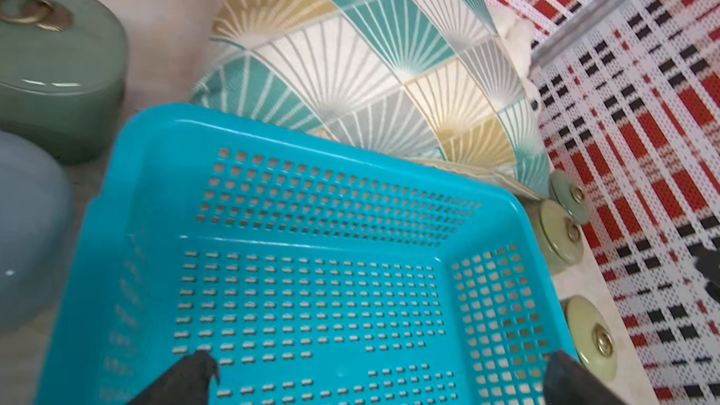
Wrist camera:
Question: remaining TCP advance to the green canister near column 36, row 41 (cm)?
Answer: ~14 cm

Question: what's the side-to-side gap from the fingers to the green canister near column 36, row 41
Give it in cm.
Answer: left: 18 cm

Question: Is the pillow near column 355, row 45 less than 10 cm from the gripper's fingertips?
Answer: nope

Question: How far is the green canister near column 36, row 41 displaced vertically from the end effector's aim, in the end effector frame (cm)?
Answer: up: 6 cm

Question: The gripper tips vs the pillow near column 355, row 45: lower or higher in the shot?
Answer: lower

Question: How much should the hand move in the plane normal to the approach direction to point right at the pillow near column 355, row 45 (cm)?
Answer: left: 1 cm and up: 5 cm

